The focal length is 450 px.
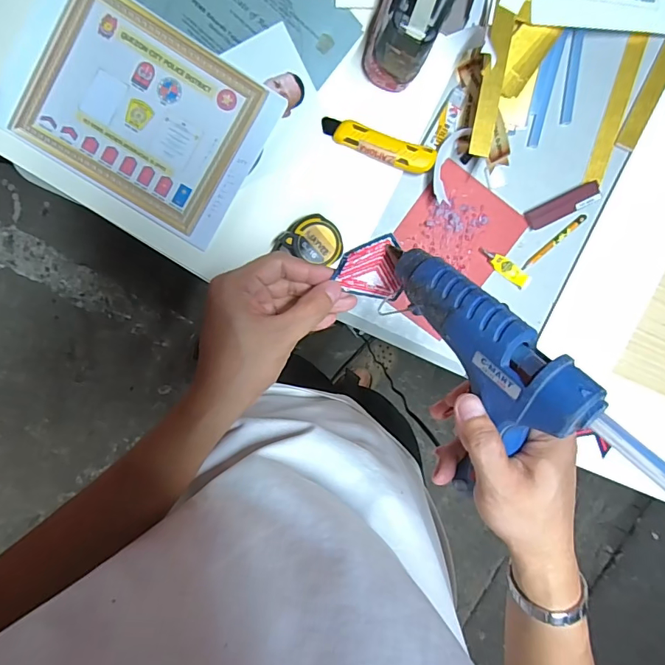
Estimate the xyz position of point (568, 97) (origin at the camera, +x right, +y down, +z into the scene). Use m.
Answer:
(0.300, -0.298, 0.576)

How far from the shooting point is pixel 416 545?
1.204 ft

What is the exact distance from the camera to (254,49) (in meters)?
0.554

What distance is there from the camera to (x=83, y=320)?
1310mm

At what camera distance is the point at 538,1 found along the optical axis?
53.0cm

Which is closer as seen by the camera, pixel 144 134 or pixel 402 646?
pixel 402 646

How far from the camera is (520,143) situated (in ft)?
1.902

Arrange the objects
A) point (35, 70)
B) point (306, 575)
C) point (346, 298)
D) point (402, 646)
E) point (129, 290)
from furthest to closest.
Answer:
1. point (129, 290)
2. point (35, 70)
3. point (346, 298)
4. point (306, 575)
5. point (402, 646)

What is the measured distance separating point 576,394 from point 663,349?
53.5 centimetres

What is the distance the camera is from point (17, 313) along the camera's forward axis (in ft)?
4.314

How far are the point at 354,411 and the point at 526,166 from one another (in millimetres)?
388

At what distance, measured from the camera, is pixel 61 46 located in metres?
0.542

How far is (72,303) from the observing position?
4.276ft

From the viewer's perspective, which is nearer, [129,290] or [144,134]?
[144,134]

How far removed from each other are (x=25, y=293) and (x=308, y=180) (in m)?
1.117

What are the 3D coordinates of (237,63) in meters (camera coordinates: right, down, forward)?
(-0.117, -0.329, 0.554)

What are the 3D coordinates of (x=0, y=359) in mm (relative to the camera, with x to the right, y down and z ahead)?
(-987, 80, 1346)

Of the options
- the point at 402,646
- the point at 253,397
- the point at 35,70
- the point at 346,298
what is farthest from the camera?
the point at 35,70

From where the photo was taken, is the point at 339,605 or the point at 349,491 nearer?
the point at 339,605

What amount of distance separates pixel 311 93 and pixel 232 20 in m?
0.125

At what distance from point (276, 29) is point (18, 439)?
4.558ft

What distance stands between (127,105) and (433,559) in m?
0.598

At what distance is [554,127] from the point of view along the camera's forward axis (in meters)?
0.581
